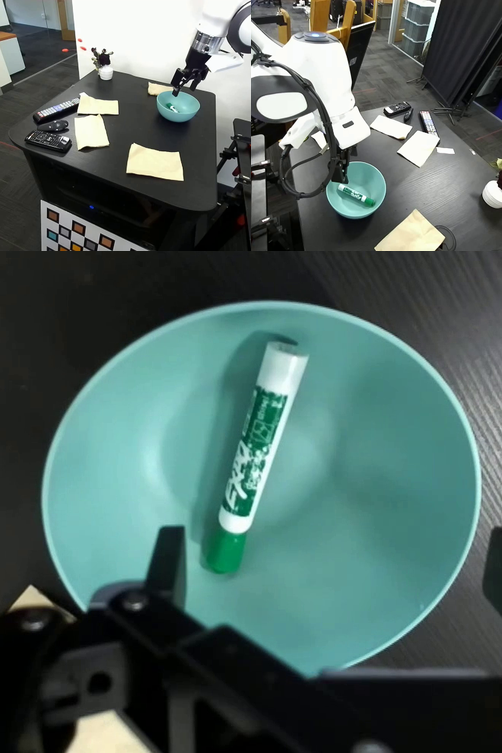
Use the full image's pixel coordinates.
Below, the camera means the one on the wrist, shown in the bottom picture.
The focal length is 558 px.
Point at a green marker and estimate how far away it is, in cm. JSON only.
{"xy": [260, 445], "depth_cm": 23.9}
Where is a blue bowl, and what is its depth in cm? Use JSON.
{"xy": [385, 453], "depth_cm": 25.5}
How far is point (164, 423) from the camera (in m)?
0.258
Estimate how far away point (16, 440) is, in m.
0.269
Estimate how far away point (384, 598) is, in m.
0.253
